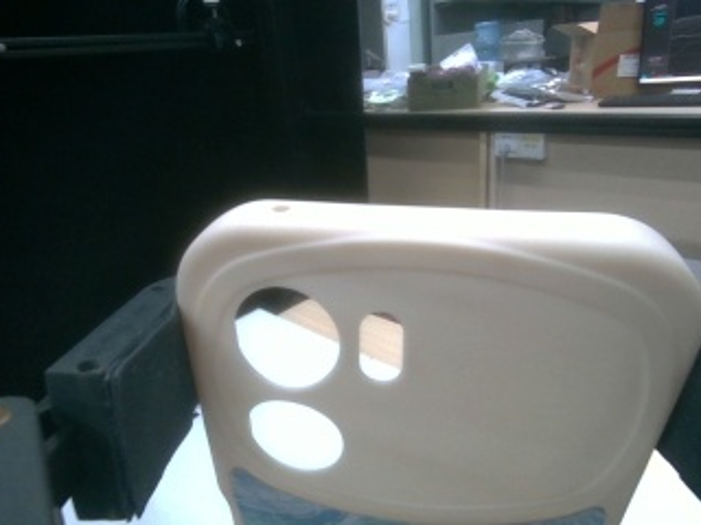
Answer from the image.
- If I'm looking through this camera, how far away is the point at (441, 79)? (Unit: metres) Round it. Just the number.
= 1.67
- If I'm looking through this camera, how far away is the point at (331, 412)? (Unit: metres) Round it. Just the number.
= 0.08
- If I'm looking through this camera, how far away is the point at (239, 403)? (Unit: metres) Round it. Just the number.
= 0.09
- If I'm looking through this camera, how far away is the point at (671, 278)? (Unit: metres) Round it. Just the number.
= 0.07
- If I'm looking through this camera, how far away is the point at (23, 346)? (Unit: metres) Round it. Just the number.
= 1.02
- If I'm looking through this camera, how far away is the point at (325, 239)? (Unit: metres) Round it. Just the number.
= 0.07
